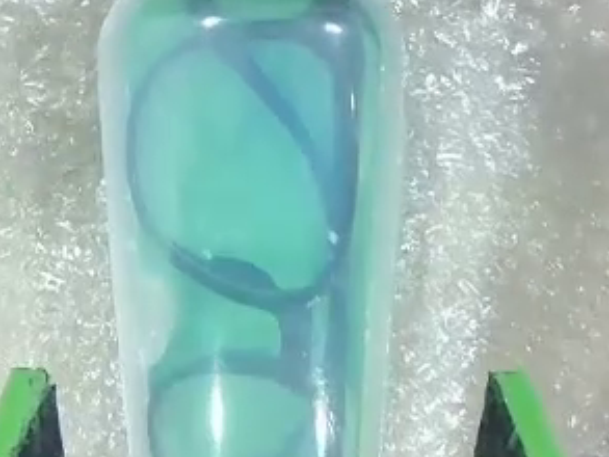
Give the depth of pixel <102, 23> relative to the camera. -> About 6.3 inches
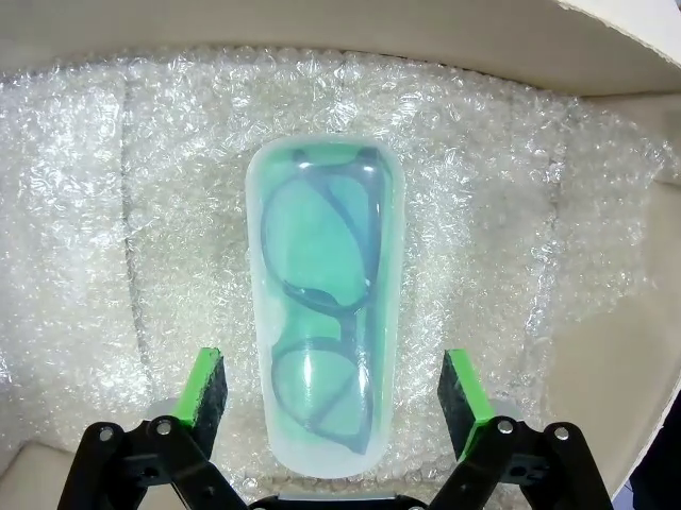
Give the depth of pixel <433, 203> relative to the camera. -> About 6.8 inches
